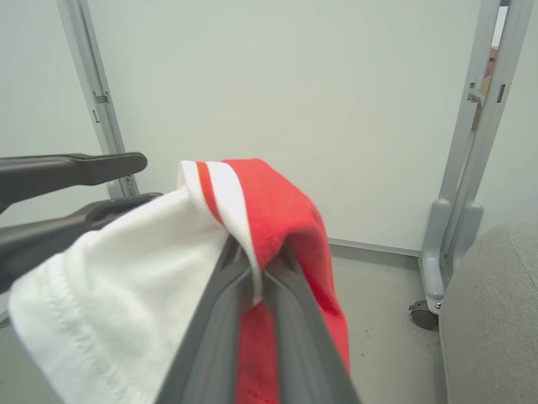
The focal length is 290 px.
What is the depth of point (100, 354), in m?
0.095
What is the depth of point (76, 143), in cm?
79.7
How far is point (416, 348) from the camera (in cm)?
60.1
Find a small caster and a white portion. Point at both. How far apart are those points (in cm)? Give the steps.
Small caster: at (422, 316), depth ~ 63.6 cm
White portion: at (292, 77), depth ~ 69.3 cm
Offset in the image plane ~ 62.0 cm
Depth offset = 69.3 - 63.6 = 5.7 cm
Straight-line distance = sqrt(offset in the image plane**2 + depth offset**2) = sqrt(62.0**2 + 5.7**2) = 62.3 cm
